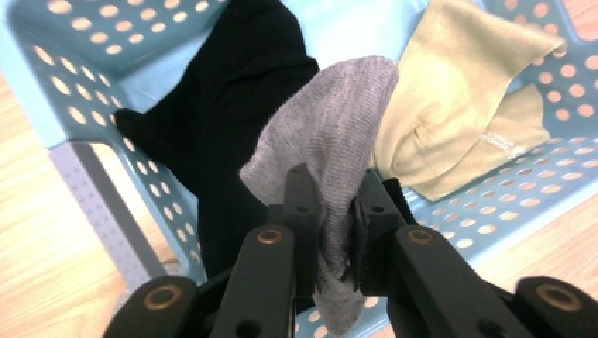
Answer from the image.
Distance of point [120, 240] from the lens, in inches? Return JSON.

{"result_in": 5.2}

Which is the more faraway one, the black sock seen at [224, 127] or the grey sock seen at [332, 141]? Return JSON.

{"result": "black sock"}

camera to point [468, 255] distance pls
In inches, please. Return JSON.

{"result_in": 6.0}

